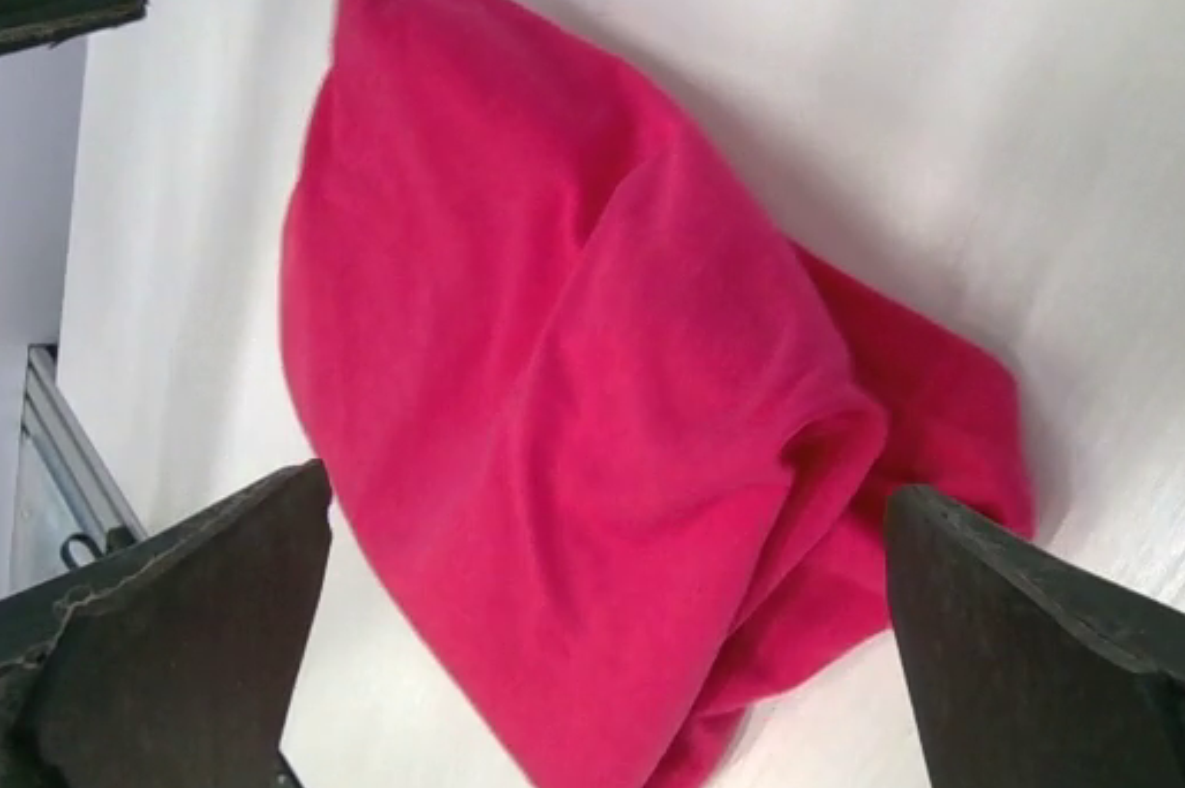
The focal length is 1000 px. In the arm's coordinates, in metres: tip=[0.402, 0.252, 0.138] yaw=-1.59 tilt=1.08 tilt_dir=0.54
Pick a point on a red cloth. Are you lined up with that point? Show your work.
Red cloth: at (625, 406)
Going straight down, the gripper lands at: (934, 451)
Gap right in the picture ≈ -0.074 m
Gap up in the picture ≈ 0.008 m
Picture right, in the arm's axes = (cos(yaw), sin(yaw)) = (cos(-1.59), sin(-1.59)) = (-0.019, -1.000)
Picture up, in the arm's axes = (-sin(yaw), cos(yaw)) = (1.000, -0.019)
Move = gap right × picture right + gap up × picture up = -0.074 × (-0.019, -1.000) + 0.008 × (1.000, -0.019) = (0.009, 0.074) m
New position = tip + move = (0.402, 0.252) + (0.009, 0.074) = (0.411, 0.326) m
Distance to move = √(0.009² + 0.074²) = 0.075 m
Lined up (within 0.02 m)? 0.075 ≥ 0.02, so no
